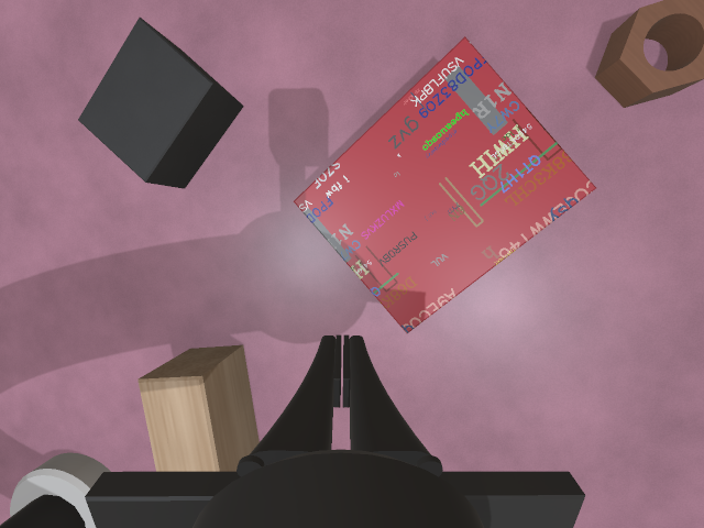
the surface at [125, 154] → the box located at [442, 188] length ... 17.4 centimetres
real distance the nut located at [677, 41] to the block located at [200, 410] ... 30.9 centimetres
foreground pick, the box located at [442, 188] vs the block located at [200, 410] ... the box
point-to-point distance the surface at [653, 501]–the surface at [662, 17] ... 26.2 centimetres
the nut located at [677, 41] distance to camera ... 15.7 centimetres
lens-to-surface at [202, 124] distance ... 18.4 centimetres
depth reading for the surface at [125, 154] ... 18.0 centimetres
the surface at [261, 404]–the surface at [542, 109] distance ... 25.4 centimetres
